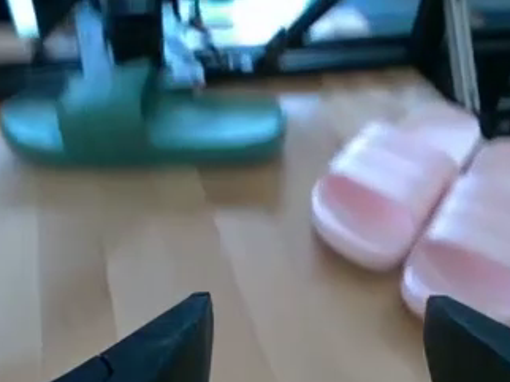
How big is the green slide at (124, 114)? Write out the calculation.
Actual size ≈ 26.4 cm
Edge pixels: (2, 114), (282, 114)
Apparent size = 282 - 2 = 280 px
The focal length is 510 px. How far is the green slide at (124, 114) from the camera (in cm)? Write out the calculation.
Distance = focal length * actual size / apparent size = 510 * 26.4 / 280 = 48.1 cm
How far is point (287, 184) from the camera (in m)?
0.49
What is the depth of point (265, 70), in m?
0.61
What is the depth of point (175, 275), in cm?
39.8
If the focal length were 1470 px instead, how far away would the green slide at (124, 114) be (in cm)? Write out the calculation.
Distance = focal length * actual size / apparent size = 1470 * 26.4 / 280 = 138.6 cm
